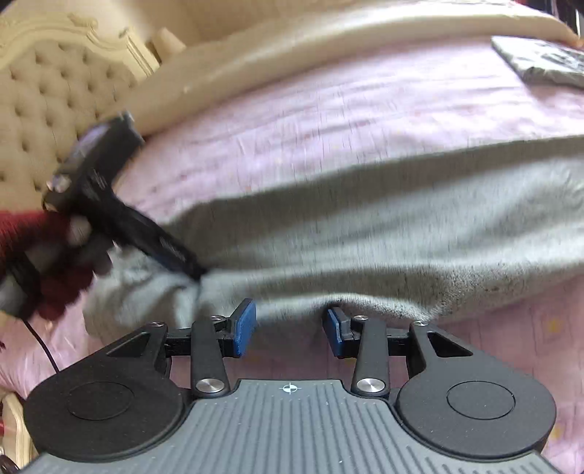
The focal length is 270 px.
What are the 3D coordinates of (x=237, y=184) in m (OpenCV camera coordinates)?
(-0.075, -0.085, 0.379)

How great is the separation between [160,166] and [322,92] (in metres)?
0.406

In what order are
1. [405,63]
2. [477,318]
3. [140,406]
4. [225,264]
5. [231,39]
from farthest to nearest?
[231,39] → [405,63] → [225,264] → [477,318] → [140,406]

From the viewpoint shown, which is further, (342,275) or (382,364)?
(342,275)

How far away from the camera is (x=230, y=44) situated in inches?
37.09

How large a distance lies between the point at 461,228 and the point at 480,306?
0.227ft

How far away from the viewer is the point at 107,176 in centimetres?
15.5

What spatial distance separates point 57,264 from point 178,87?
810 mm

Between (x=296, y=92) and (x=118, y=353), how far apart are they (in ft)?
1.872

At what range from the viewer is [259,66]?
60.4 cm

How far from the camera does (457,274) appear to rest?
159 millimetres

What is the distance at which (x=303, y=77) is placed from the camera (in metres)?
0.560

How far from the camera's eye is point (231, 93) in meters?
0.654

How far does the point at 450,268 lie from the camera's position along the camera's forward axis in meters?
0.163

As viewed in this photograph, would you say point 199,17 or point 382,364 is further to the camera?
point 199,17

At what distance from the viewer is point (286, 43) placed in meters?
0.615

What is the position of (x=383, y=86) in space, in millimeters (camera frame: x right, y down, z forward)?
(164, -273, 396)
